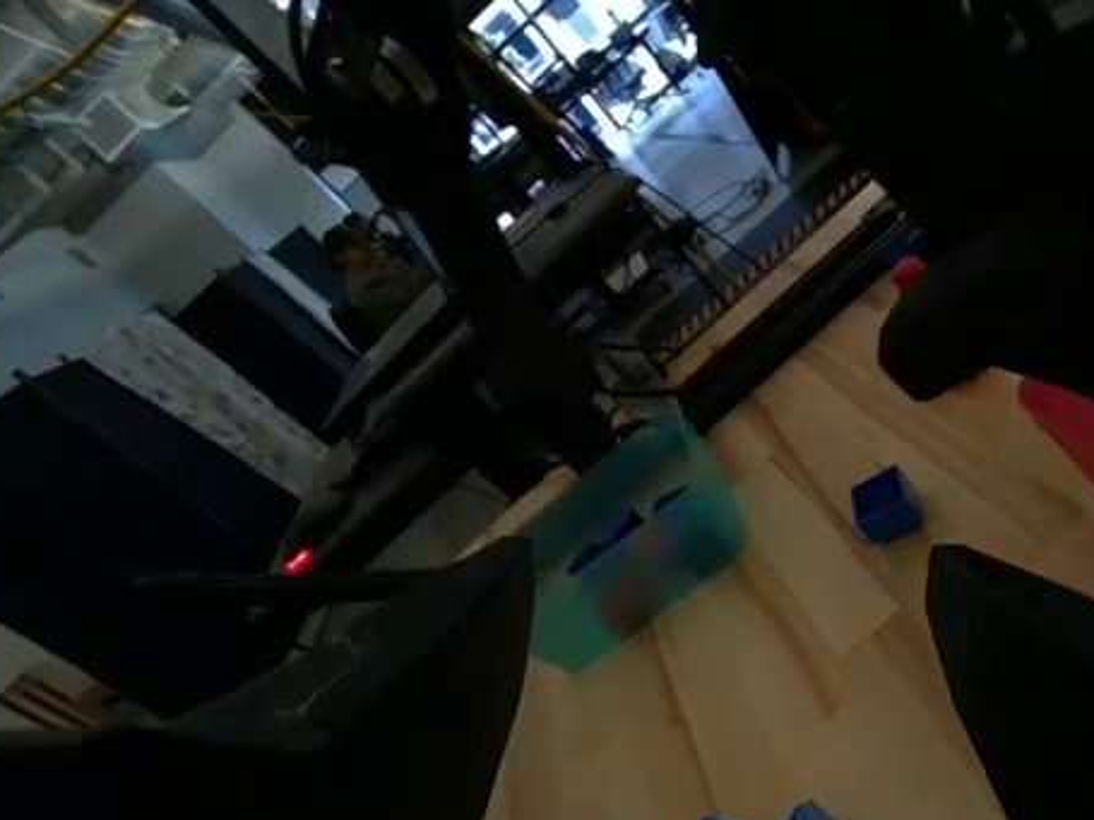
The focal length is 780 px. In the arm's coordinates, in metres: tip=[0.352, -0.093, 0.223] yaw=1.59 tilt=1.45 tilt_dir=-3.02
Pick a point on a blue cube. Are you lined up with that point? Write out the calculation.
Blue cube: at (886, 503)
Where the gripper would land if it went straight down: below the picture
Gap right in the picture ≈ -0.026 m
Gap up in the picture ≈ 0.273 m
Picture right, in the arm's axes = (cos(yaw), sin(yaw)) = (cos(1.59), sin(1.59)) = (-0.019, 1.000)
Picture up, in the arm's axes = (-sin(yaw), cos(yaw)) = (-1.000, -0.019)
Move = gap right × picture right + gap up × picture up = -0.026 × (-0.019, 1.000) + 0.273 × (-1.000, -0.019) = (-0.273, -0.031) m
New position = tip + move = (0.352, -0.093) + (-0.273, -0.031) = (0.079, -0.124) m
Distance to move = √((-0.273)² + (-0.031)²) = 0.275 m
Lined up (within 0.02 m)? 0.275 ≥ 0.02, so no
